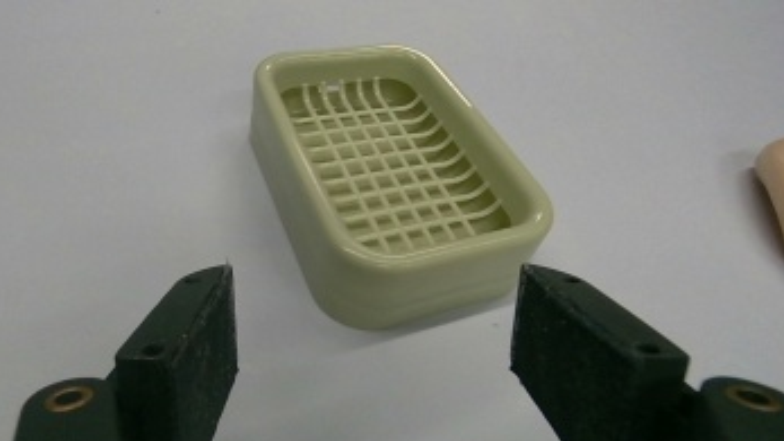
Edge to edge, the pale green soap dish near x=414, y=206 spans 9.0 centimeters.
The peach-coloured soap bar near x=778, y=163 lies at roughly 22.9 centimeters from the camera.
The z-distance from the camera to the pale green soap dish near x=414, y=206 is 18.5 centimeters.
